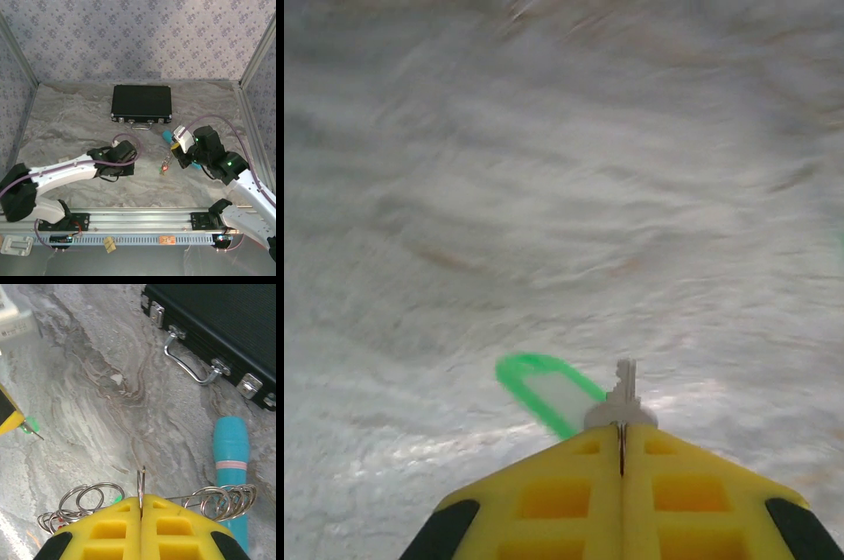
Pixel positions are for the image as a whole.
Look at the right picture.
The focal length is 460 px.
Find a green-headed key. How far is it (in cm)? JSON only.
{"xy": [554, 396], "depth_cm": 16.2}
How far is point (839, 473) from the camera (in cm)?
20.5
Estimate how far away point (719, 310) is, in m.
0.178
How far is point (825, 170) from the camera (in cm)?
18.5
